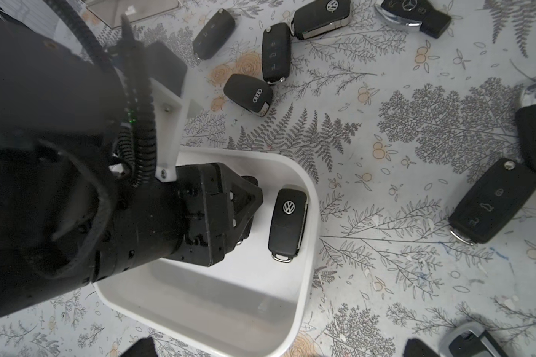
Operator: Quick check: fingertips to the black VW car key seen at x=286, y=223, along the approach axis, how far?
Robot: I'd say 16 centimeters.
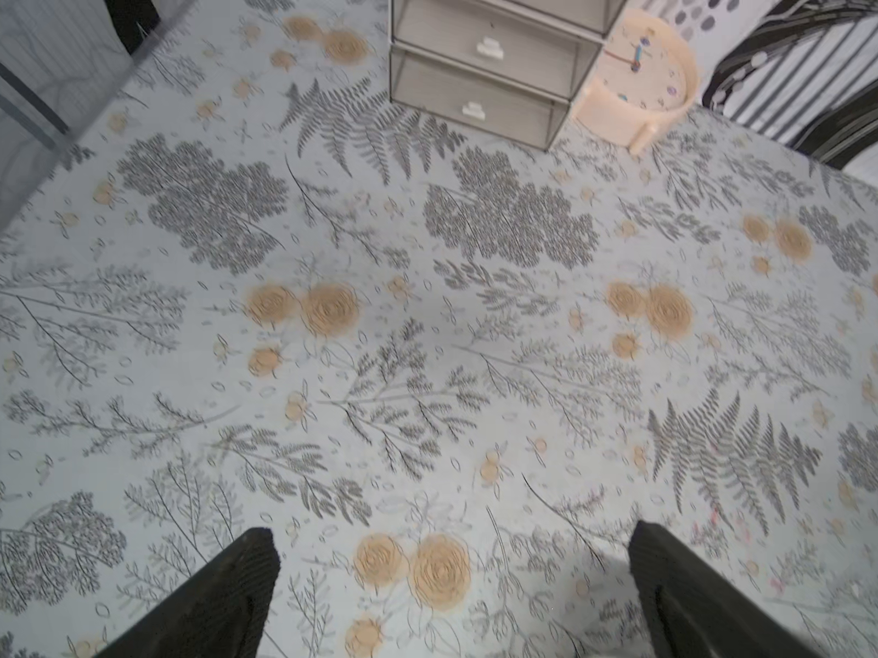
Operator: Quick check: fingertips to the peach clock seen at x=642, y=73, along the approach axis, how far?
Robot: I'd say 36 centimeters.
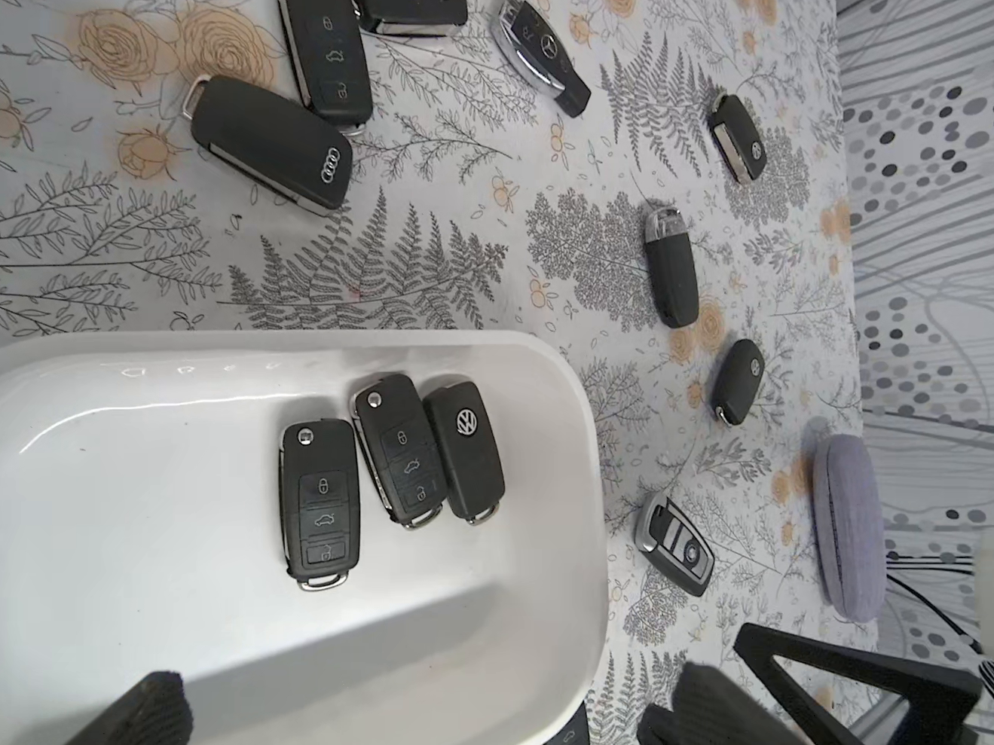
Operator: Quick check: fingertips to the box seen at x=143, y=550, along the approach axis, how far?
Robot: I'd say 9 centimeters.
